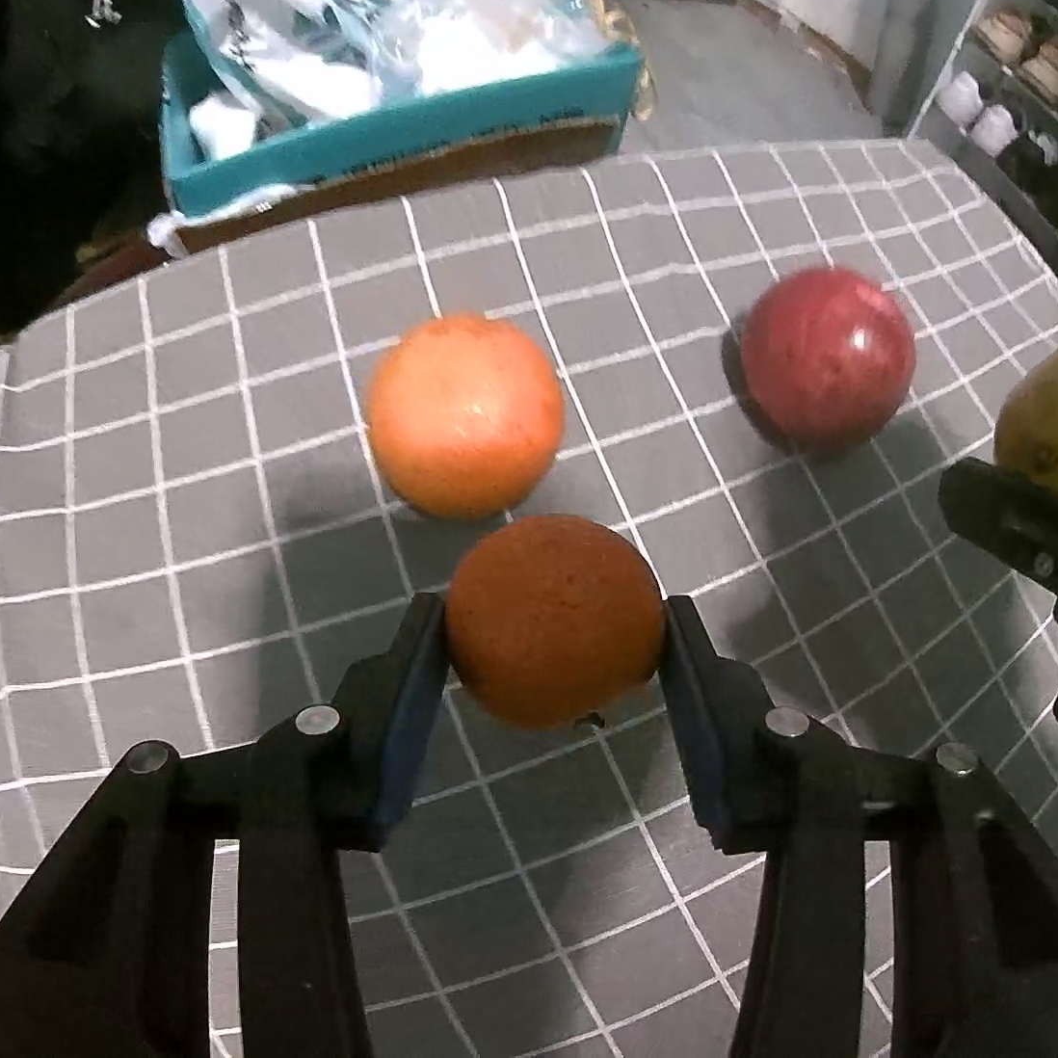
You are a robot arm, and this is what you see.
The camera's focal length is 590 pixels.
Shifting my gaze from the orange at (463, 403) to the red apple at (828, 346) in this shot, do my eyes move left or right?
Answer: Right.
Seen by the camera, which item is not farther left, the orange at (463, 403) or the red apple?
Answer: The red apple.
